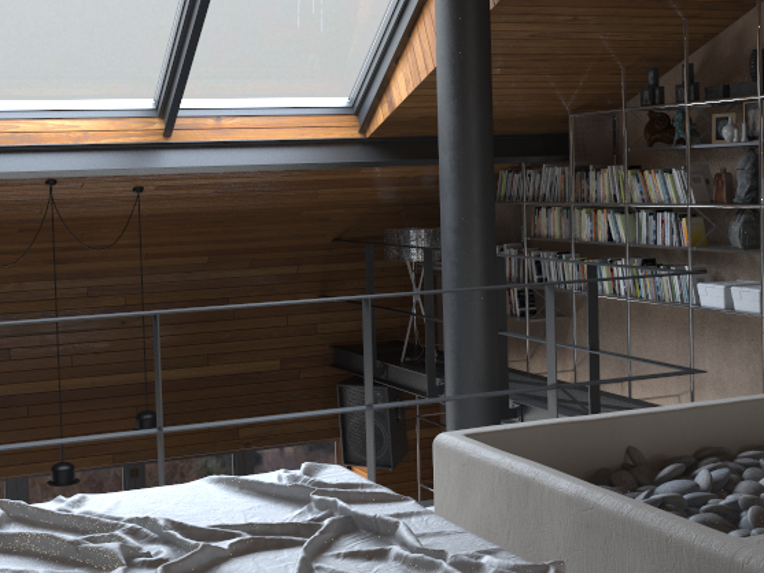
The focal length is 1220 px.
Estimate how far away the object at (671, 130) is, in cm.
727.6
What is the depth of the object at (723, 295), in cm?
683.8
